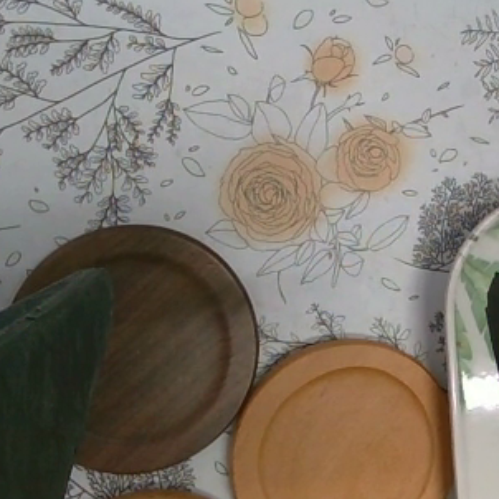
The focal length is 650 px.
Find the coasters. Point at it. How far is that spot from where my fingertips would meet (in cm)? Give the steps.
Where the fingertips would meet: at (299, 289), depth ~ 14.9 cm
Coasters: at (342, 455), depth ~ 24.8 cm
Forward = object depth - fingertip depth = 24.8 - 14.9 = 9.9 cm
Right of the fingertips ~ 1.6 cm
Down from the fingertips ~ 7.5 cm
Distance = sqrt(forward**2 + right**2 + down**2) = sqrt(9.9**2 + 1.6**2 + 7.5**2) = 12.5 cm
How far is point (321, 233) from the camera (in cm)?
25.1
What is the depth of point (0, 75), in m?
0.228
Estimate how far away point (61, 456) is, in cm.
12.2
